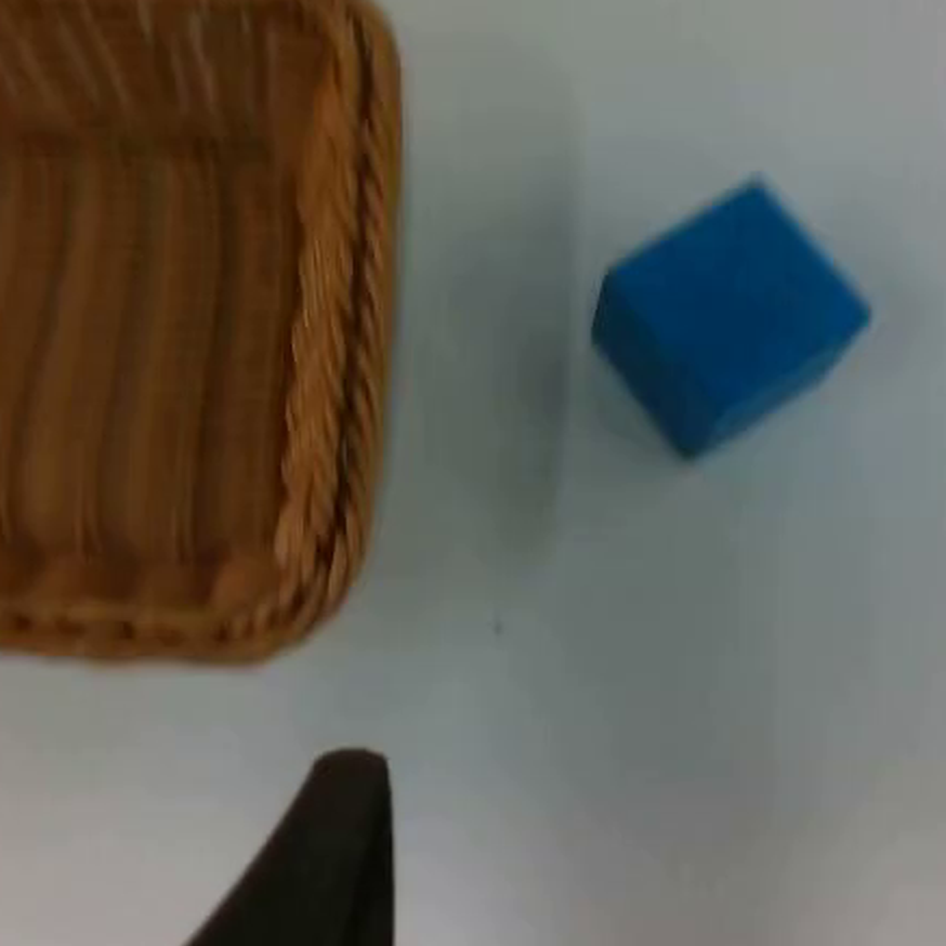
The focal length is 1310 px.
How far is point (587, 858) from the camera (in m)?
0.350
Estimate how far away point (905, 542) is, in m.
0.372
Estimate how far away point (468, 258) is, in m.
0.398
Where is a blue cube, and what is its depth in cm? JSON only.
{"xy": [732, 317], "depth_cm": 34.0}
